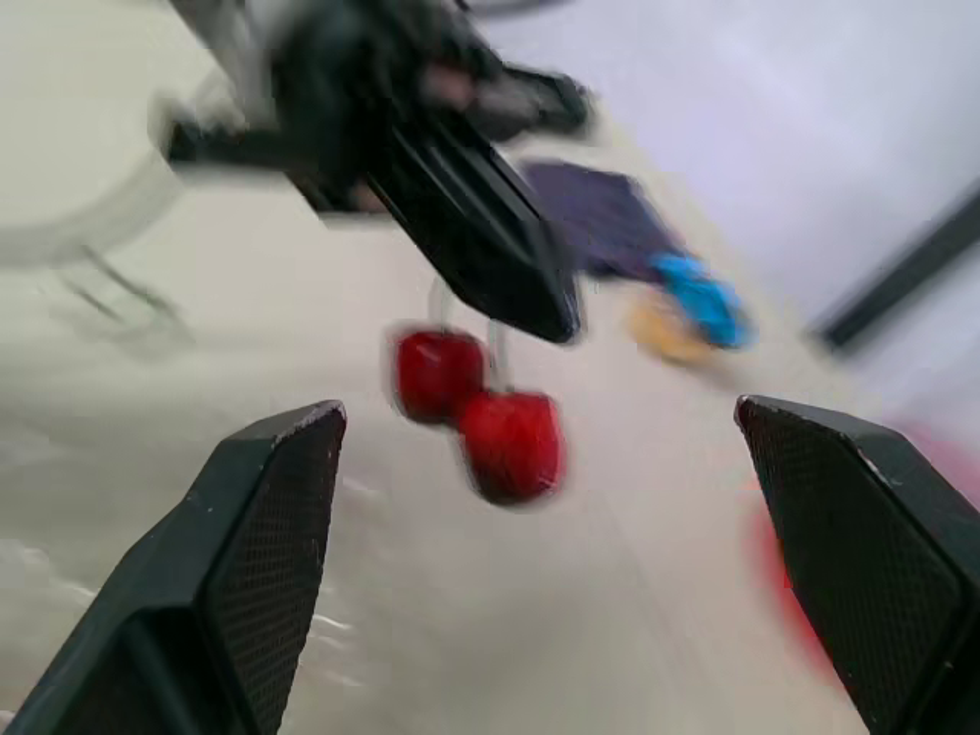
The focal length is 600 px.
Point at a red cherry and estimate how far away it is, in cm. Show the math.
Position in the image: (437, 360)
Edge pixels: (438, 329), (438, 421)
Apparent size = 421 - 329 = 92 px
True size ~ 2.3 cm
Depth = focal length * true size / apparent size = 600 * 2.3 / 92 = 15.0 cm
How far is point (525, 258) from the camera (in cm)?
14.2
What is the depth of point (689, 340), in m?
0.477
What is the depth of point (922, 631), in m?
0.062
